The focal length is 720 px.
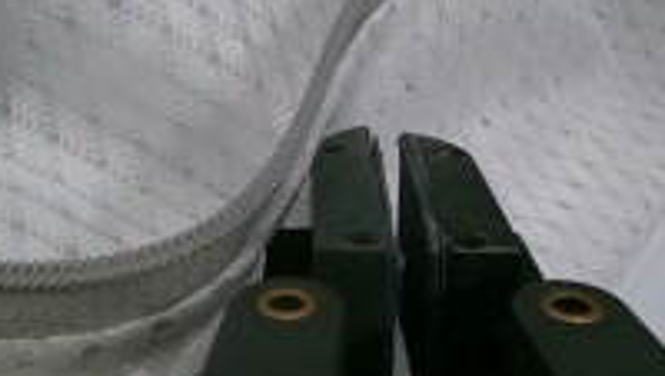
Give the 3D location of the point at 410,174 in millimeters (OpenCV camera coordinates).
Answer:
(11, -2, 101)

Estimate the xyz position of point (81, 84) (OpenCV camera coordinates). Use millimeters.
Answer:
(-50, -20, 142)

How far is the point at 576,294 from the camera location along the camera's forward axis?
0.248 feet

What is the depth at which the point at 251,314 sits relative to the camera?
0.240 feet

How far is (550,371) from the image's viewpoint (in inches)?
2.54

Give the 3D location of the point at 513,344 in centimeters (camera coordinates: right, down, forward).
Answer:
(1.8, 1.5, 7.2)

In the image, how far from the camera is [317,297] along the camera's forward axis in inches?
2.97

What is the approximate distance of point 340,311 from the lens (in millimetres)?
73

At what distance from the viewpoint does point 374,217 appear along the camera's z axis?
0.290ft

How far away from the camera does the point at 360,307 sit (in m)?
0.081

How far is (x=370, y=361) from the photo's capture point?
0.082m

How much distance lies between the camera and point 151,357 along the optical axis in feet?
0.356
